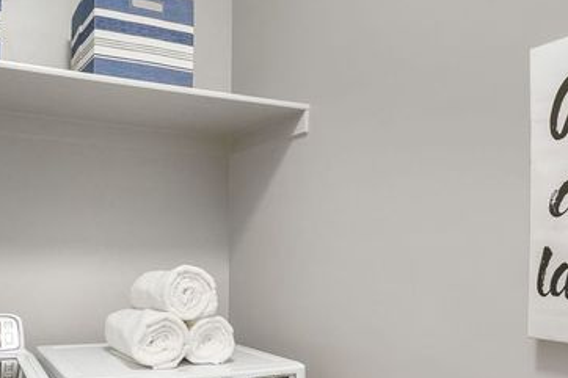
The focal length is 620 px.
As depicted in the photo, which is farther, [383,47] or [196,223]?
[196,223]

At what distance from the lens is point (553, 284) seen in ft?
4.05

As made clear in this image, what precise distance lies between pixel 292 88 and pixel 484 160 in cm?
87

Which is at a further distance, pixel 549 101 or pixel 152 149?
pixel 152 149

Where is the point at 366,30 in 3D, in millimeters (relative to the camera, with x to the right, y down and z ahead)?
(228, -439, 1832)

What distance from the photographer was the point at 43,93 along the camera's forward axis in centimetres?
191

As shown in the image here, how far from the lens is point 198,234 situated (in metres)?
2.46

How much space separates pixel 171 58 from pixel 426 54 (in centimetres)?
77

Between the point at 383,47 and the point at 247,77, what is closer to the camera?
the point at 383,47

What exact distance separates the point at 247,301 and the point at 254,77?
85 centimetres

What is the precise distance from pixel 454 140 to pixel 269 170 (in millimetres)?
860

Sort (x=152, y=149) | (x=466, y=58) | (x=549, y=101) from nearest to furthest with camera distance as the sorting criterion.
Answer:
1. (x=549, y=101)
2. (x=466, y=58)
3. (x=152, y=149)

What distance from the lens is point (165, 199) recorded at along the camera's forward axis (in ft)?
7.85

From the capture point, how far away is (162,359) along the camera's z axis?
1.63 m

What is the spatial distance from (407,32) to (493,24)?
0.28 metres

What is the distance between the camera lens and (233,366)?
1690 millimetres

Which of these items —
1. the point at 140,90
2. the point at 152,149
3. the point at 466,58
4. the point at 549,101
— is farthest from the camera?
the point at 152,149

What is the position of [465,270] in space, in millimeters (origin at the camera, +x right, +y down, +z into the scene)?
(420, 195, 1459)

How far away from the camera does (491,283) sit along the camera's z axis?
1.39m

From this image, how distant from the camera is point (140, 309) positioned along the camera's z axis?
1.87 metres

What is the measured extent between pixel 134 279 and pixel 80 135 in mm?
564

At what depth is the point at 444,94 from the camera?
1561 millimetres

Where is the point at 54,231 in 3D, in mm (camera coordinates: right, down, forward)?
(-825, 154, 2161)
